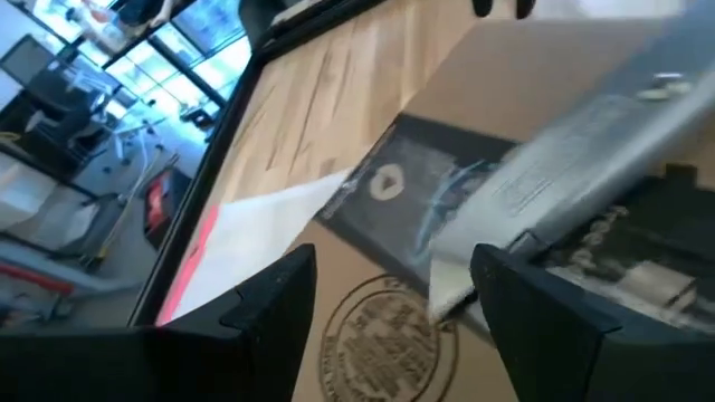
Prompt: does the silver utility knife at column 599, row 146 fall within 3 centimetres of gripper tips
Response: no

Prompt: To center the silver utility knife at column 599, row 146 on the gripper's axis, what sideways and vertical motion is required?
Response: right by 6.6 centimetres, up by 3.4 centimetres

